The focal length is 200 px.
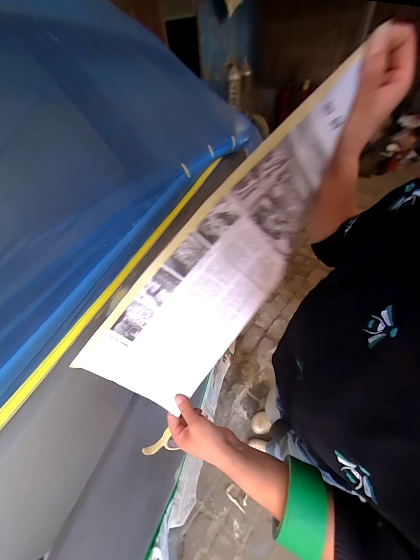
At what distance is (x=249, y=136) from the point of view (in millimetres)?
1093

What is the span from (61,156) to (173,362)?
1.820 feet

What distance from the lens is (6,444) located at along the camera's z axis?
307 mm

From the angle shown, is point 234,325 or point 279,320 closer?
point 234,325

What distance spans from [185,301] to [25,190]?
1.916 ft

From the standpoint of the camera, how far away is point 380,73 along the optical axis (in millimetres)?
225

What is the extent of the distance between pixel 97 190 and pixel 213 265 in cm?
47.7

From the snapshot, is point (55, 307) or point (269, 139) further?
point (55, 307)

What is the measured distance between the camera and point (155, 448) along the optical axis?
367mm

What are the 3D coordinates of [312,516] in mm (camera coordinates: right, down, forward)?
(134, 310, 251)

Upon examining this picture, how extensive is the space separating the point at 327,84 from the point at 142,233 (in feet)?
1.507

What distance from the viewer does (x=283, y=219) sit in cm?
31.3

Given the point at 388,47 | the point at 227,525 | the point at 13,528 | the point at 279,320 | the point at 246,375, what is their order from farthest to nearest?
the point at 279,320
the point at 246,375
the point at 227,525
the point at 13,528
the point at 388,47

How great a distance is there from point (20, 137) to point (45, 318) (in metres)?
0.418

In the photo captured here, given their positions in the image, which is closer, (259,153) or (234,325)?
(259,153)

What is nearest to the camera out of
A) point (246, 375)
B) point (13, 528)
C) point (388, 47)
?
point (388, 47)

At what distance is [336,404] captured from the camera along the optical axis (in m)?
0.208

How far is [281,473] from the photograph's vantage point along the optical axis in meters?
0.287

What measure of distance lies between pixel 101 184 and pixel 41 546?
0.702 m

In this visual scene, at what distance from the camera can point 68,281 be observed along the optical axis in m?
0.413

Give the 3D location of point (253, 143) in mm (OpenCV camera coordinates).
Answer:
(250, -776, 1184)

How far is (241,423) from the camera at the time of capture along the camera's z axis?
1.189 metres

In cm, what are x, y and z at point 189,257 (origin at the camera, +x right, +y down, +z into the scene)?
(-3.1, -3.3, 30.9)
